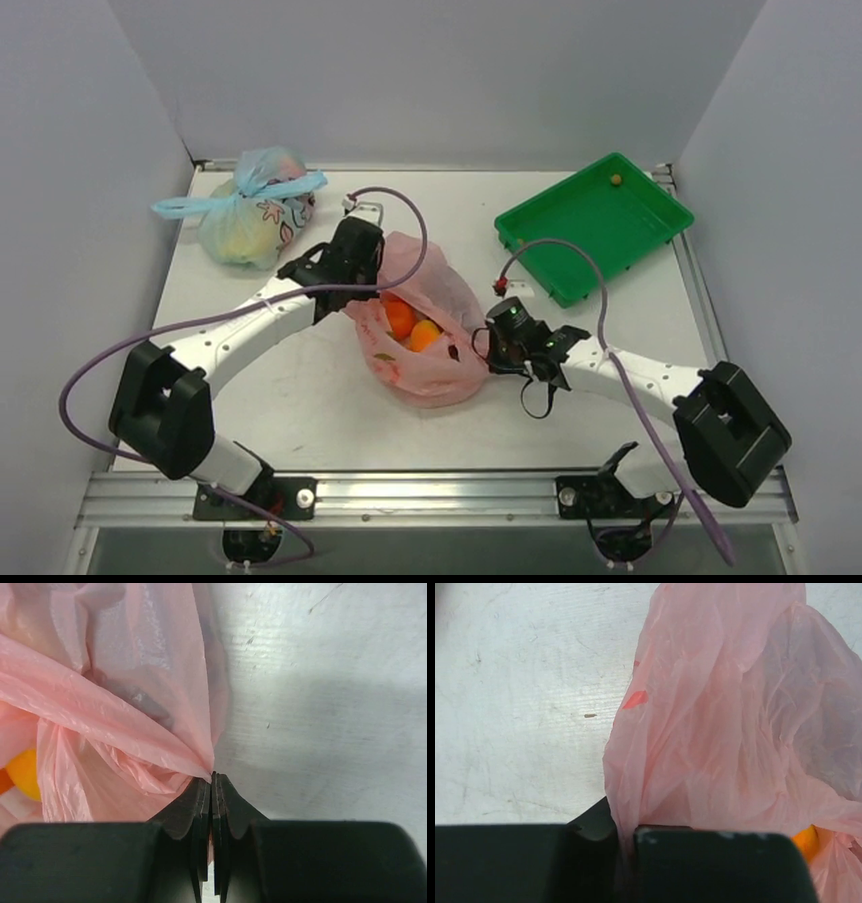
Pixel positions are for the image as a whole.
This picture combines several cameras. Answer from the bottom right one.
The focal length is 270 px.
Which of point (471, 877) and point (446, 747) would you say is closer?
point (471, 877)

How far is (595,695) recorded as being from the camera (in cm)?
27.0

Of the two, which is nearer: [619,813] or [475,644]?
[619,813]

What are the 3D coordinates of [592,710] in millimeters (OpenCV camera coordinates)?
(-56, -33, 271)

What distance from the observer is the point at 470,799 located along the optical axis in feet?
0.915

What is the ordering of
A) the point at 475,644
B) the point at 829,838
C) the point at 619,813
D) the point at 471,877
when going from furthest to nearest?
1. the point at 475,644
2. the point at 829,838
3. the point at 619,813
4. the point at 471,877

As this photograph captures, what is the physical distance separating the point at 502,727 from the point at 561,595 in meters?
0.144

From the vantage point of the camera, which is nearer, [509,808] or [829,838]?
[829,838]

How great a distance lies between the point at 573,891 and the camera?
0.037m

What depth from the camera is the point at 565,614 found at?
0.869ft

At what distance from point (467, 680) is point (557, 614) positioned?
11.4cm

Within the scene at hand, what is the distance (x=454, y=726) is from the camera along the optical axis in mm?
273

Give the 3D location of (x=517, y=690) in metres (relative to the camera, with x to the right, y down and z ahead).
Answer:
(-0.132, -0.053, 0.270)

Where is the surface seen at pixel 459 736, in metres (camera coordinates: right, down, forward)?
(-0.196, -0.007, 0.274)

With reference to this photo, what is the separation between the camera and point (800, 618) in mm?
249

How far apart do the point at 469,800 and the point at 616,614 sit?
0.245 m

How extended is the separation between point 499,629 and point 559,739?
4.89 inches

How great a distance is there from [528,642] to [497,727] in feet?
0.299

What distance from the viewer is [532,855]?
1.21 inches

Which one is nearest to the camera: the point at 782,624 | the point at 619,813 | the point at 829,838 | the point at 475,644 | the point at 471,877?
the point at 471,877

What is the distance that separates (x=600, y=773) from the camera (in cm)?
27.6

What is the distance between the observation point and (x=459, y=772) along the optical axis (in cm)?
27.7

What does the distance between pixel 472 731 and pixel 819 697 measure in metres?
0.332
